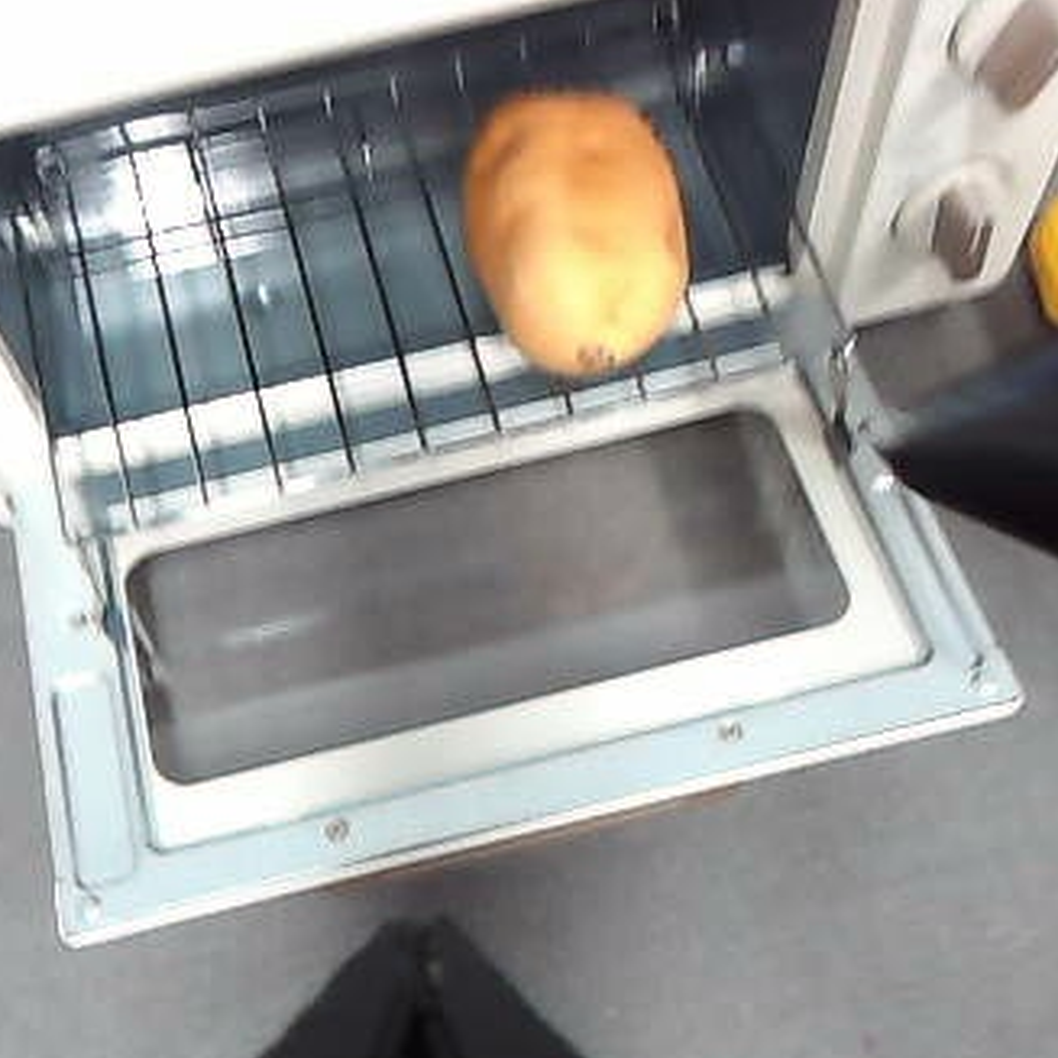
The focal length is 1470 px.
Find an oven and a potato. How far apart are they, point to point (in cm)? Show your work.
Oven: pixel (386, 593), depth: about 51.6 cm
Potato: pixel (574, 228), depth: about 40.7 cm
Offset in the image plane: about 11.0 cm
Depth offset = 51.6 - 40.7 = 10.9 cm
Total distance = sqrt(offset in the image plane^2 + depth offset^2) = sqrt(11.0^2 + 10.9^2) = 15.5 cm
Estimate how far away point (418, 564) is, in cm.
51.9
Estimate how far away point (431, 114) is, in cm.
55.4
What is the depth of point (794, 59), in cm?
44.5
